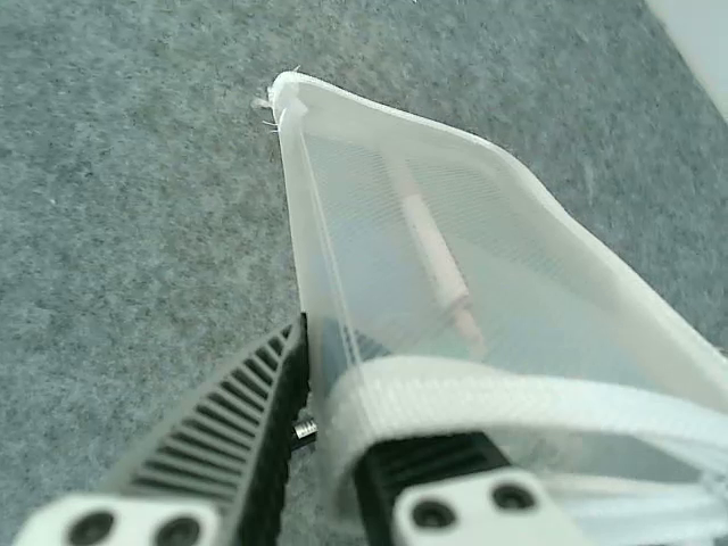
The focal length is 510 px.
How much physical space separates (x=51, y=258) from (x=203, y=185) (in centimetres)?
7.1

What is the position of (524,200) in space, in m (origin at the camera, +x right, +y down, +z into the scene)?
(0.093, -0.044, 0.296)

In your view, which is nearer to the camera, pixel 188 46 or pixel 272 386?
pixel 272 386

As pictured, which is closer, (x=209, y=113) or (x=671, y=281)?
(x=209, y=113)

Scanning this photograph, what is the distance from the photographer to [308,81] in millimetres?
259

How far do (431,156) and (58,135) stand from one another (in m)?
0.176

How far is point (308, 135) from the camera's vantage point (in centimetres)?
25.1

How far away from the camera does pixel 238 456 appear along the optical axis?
8.6 cm

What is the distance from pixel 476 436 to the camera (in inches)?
3.69

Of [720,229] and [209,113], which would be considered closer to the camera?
[209,113]

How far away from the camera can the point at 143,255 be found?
231 millimetres

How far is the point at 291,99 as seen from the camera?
25.4 centimetres

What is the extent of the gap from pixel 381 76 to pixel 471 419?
221 mm

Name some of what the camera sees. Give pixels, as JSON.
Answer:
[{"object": "pouch", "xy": [478, 296]}]

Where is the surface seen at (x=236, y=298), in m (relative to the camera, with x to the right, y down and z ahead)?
(-0.060, 0.010, 0.242)

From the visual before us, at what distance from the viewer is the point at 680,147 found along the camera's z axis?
1.095 feet

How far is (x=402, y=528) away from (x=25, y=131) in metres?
0.232

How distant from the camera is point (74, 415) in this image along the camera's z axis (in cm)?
22.2
